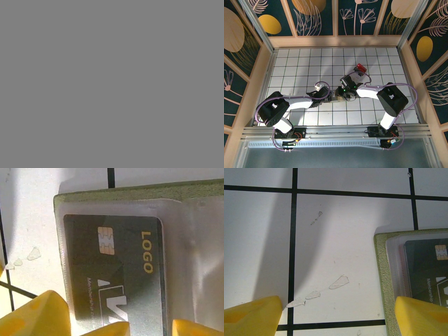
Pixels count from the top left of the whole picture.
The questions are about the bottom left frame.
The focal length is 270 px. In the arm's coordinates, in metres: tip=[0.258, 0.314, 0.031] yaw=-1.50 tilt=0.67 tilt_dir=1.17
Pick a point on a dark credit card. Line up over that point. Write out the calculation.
Dark credit card: at (112, 261)
Going straight down, the gripper lands at: (171, 318)
Error right in the picture ≈ -0.028 m
Error up in the picture ≈ 0.020 m
Picture right, in the arm's axes = (cos(yaw), sin(yaw)) = (cos(-1.50), sin(-1.50)) = (0.071, -0.997)
Picture up, in the arm's axes = (-sin(yaw), cos(yaw)) = (0.997, 0.071)
Move = error right × picture right + error up × picture up = -0.028 × (0.071, -0.997) + 0.020 × (0.997, 0.071) = (0.018, 0.029) m
New position = tip + move = (0.258, 0.314) + (0.018, 0.029) = (0.276, 0.343) m
Distance to move = √(0.018² + 0.029²) = 0.034 m
Already lined up (within 0.02 m)? 0.034 ≥ 0.02, so no
